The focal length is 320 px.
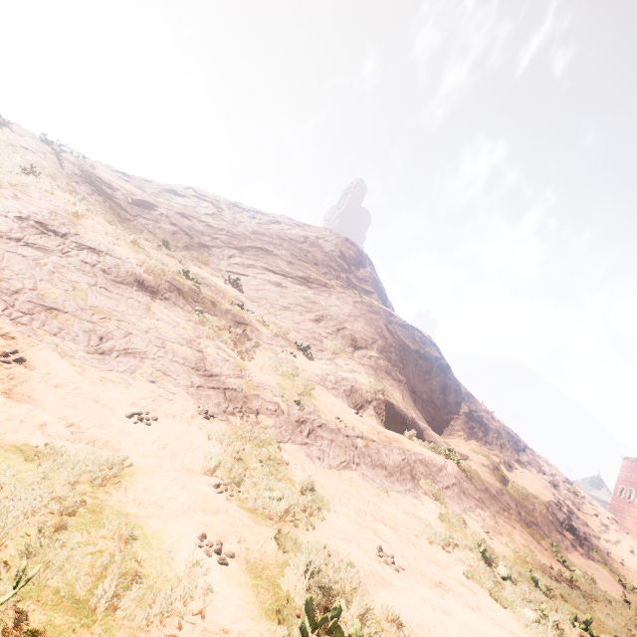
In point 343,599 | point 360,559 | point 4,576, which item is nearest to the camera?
point 4,576

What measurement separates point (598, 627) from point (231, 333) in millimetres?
13458

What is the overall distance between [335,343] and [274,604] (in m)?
14.9

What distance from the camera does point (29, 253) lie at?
8.88 m

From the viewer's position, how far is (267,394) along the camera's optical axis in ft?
33.4

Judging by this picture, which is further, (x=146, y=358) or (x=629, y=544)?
(x=629, y=544)

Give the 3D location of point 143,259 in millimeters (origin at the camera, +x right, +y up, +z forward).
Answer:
(-6500, 2204, 11852)

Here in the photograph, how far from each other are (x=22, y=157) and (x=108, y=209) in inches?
166

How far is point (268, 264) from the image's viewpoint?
83.0 feet

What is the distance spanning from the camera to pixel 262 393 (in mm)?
10125

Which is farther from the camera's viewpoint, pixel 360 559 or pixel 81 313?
pixel 81 313

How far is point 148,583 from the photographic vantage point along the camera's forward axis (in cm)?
322

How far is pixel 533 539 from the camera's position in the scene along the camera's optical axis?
13586 mm

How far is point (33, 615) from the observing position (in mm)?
2482

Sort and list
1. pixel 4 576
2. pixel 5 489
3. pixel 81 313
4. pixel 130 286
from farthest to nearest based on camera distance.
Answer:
pixel 130 286 → pixel 81 313 → pixel 5 489 → pixel 4 576

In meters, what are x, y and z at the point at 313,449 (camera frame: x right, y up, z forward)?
(-0.16, -3.89, 9.46)

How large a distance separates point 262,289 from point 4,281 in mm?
13300

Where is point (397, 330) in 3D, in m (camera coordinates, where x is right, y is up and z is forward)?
(6.13, -0.96, 24.67)

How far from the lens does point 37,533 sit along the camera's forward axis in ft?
9.87

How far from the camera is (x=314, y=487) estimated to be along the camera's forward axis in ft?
25.4

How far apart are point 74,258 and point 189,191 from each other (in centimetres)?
2742

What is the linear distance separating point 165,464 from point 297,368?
7.85 meters
